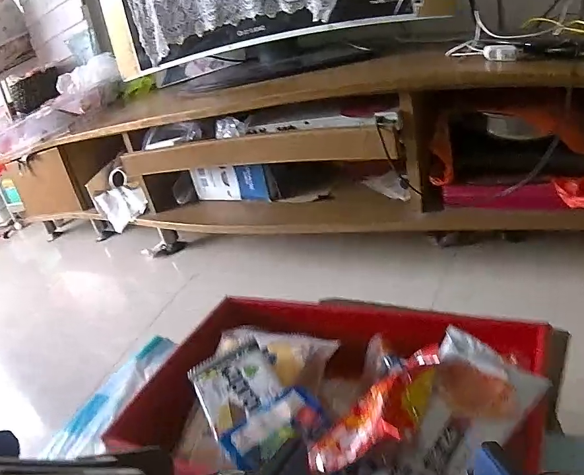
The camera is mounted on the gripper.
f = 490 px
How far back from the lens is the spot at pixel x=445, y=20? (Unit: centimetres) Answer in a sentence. The camera's distance to the spot at pixel x=445, y=20 comes out to 103.6 cm.
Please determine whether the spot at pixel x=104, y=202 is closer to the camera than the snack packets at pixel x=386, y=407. no
